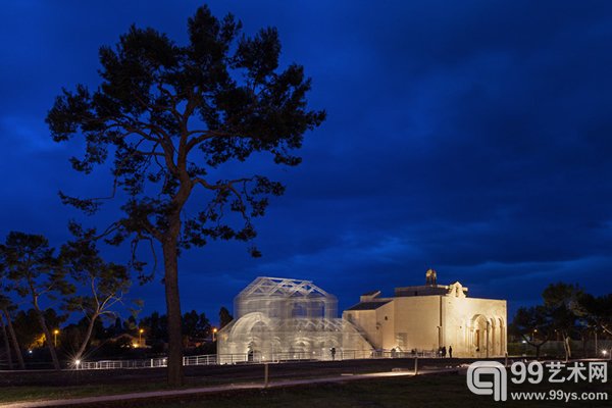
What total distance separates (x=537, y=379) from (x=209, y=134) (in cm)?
1535

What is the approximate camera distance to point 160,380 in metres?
24.3

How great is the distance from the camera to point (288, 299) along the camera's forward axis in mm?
52938

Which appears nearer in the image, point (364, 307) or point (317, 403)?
point (317, 403)

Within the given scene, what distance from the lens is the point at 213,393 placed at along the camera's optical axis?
1816 centimetres

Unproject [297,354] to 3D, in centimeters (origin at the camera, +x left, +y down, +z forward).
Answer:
(66, 1143, 5078)

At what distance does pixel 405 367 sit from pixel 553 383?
1159 cm

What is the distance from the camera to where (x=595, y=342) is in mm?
66938

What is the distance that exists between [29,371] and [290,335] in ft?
65.5

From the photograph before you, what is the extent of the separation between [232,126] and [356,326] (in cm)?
4581

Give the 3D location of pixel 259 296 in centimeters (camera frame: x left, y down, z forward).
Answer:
(369, 733, 5309)

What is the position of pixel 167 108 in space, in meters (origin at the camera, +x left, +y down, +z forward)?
(4.74, -3.27, 22.91)

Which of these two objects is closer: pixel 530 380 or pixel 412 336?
pixel 530 380

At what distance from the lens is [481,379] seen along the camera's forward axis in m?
25.4

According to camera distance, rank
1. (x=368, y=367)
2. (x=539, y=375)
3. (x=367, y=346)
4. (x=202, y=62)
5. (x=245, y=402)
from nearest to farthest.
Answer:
1. (x=245, y=402)
2. (x=202, y=62)
3. (x=539, y=375)
4. (x=368, y=367)
5. (x=367, y=346)

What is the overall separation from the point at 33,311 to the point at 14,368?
20.7 metres

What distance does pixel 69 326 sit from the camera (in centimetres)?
7938

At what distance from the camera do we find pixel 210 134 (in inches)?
904

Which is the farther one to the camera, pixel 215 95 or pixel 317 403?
pixel 215 95

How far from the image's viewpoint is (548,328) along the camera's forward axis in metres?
57.9

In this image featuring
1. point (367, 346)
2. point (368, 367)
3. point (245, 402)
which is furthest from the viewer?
point (367, 346)

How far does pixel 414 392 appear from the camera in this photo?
69.3 feet

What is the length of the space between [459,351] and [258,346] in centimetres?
2193
